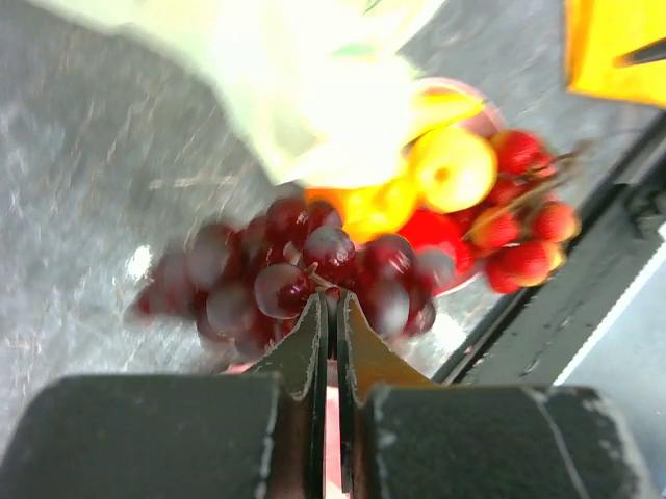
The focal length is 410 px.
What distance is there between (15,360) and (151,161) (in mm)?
178

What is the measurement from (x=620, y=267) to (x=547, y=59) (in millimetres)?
284

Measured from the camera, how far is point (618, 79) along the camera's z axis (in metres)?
0.464

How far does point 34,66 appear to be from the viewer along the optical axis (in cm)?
27.7

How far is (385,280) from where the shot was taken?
0.156 metres

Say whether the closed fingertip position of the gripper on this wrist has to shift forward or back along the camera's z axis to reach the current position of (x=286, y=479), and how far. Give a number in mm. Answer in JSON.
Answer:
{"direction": "back", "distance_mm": 103}

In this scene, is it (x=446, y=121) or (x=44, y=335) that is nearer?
(x=44, y=335)

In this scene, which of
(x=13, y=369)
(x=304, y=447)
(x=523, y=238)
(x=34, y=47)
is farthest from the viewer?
(x=523, y=238)

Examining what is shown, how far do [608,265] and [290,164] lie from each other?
53.5 cm

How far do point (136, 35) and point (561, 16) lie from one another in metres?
0.427

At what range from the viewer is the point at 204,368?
0.351 meters

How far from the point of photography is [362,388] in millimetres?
69

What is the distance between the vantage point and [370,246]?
0.537 ft

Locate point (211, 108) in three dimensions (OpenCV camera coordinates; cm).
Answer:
(-10.1, -11.3, 32.3)

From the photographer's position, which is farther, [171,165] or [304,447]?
[171,165]

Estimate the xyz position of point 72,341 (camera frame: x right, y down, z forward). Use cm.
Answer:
(-20.5, 7.0, 31.0)

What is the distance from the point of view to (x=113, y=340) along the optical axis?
321mm

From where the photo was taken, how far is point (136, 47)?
0.297 metres

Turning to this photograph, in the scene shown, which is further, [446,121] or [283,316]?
[446,121]

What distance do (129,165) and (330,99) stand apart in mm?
242

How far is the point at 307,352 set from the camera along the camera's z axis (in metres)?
0.090

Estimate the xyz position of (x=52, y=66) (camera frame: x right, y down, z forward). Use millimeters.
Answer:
(-199, -129, 280)

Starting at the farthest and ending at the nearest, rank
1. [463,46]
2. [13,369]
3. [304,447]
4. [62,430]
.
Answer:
[463,46]
[13,369]
[304,447]
[62,430]

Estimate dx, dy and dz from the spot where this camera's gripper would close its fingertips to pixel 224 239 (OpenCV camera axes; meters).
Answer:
(-0.047, -0.023, 0.024)

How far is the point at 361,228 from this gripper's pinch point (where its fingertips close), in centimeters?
14.8

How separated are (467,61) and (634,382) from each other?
1.666 ft

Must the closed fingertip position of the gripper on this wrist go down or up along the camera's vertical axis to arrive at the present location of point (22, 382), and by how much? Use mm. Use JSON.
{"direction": "down", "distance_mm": 80}
